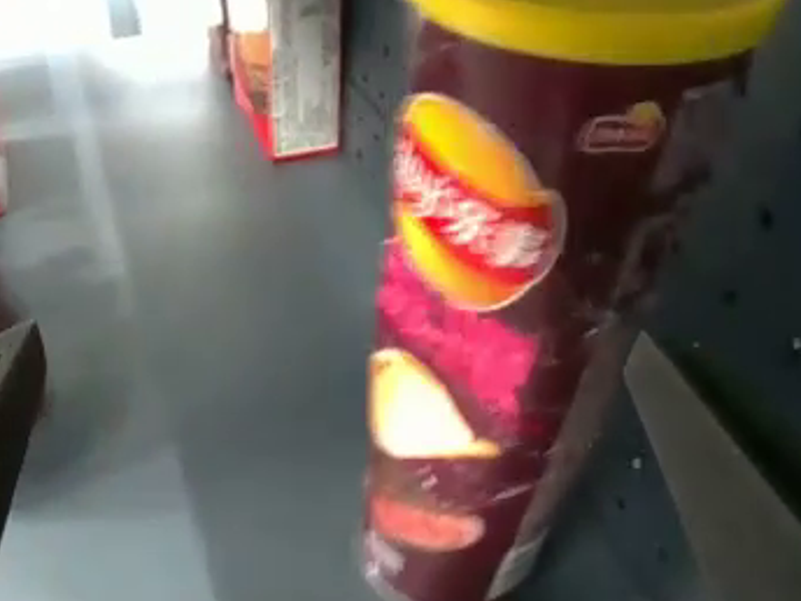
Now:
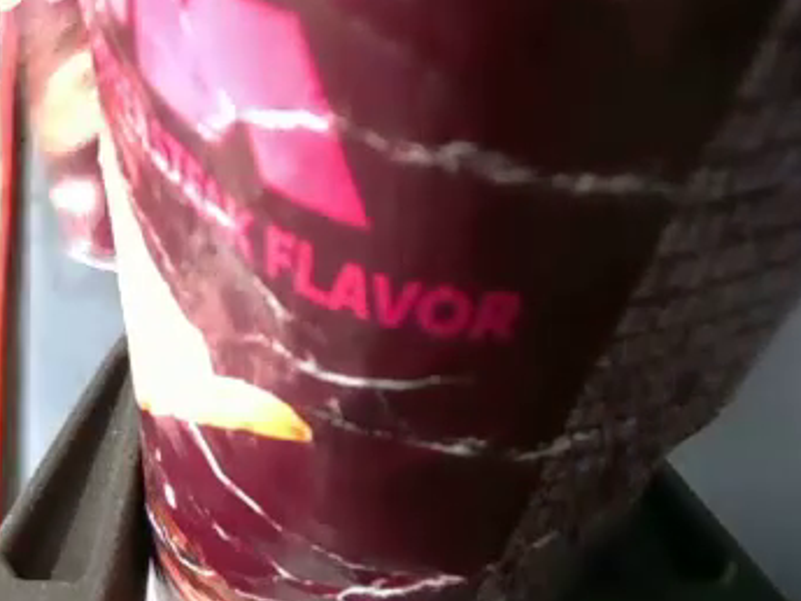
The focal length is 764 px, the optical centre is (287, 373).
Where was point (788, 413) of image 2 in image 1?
hidden
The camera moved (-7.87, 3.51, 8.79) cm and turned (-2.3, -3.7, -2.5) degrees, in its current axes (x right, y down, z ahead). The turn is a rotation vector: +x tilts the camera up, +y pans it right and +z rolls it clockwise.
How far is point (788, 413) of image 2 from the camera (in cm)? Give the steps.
In image 1: hidden, so can't triangulate
Estimated depth ≈ 22.0 cm
